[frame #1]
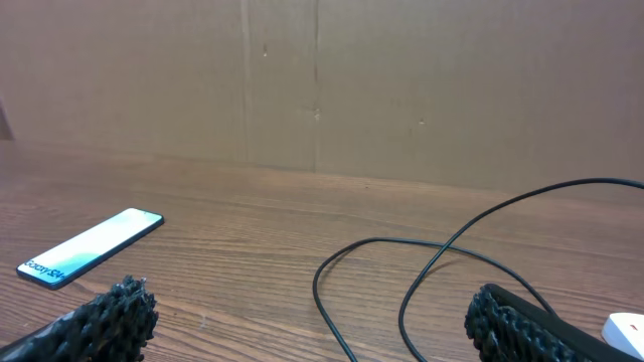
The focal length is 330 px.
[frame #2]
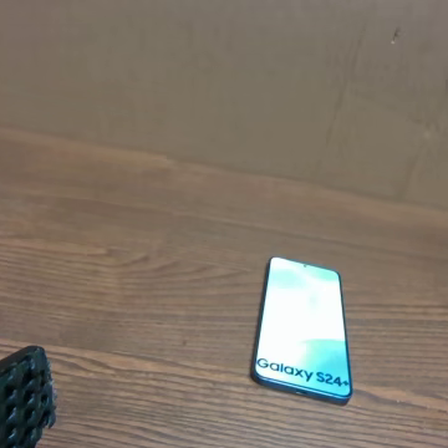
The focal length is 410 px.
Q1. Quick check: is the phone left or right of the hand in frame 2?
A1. Right

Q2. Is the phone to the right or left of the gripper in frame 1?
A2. Left

